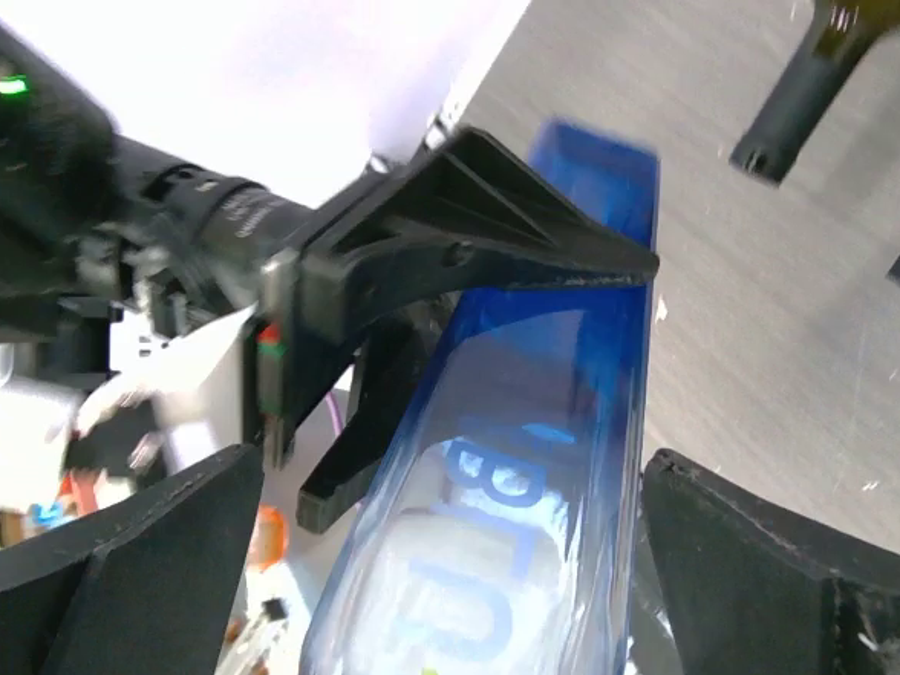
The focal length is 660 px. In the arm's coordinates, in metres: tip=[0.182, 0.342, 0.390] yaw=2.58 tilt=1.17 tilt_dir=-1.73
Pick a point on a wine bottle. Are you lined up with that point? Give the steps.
Wine bottle: pixel (816, 75)
Where the gripper would land if it went straight down: (854, 459)
Gap right in the picture ≈ 0.033 m, ignoring height (the point only appears left of the landing spot because of the viewpoint)
Gap up in the picture ≈ 0.176 m
Picture right, in the arm's axes = (cos(yaw), sin(yaw)) = (cos(2.58), sin(2.58)) = (-0.846, 0.533)
Picture up, in the arm's axes = (-sin(yaw), cos(yaw)) = (-0.533, -0.846)
Move = gap right × picture right + gap up × picture up = 0.033 × (-0.846, 0.533) + 0.176 × (-0.533, -0.846) = (-0.122, -0.131) m
New position = tip + move = (0.182, 0.342) + (-0.122, -0.131) = (0.060, 0.211) m
Length of the move = √((-0.122)² + (-0.131)²) = 0.179 m
Lined up (within 0.02 m)? 0.179 ≥ 0.02, so no
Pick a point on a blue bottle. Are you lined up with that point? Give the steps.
Blue bottle: pixel (464, 642)
Where the gripper would land if it went straight down: (854, 459)
Gap right in the picture ≈ 0.006 m, ignoring height (the point only appears left of the landing spot because of the viewpoint)
Gap up in the picture ≈ -0.039 m
Picture right, in the arm's axes = (cos(yaw), sin(yaw)) = (cos(2.58), sin(2.58)) = (-0.846, 0.533)
Picture up, in the arm's axes = (-sin(yaw), cos(yaw)) = (-0.533, -0.846)
Move = gap right × picture right + gap up × picture up = 0.006 × (-0.846, 0.533) + (-0.039) × (-0.533, -0.846) = (0.016, 0.036) m
New position = tip + move = (0.182, 0.342) + (0.016, 0.036) = (0.198, 0.378) m
Length of the move = √(0.016² + 0.036²) = 0.039 m
Lined up (within 0.02 m)? 0.039 ≥ 0.02, so no
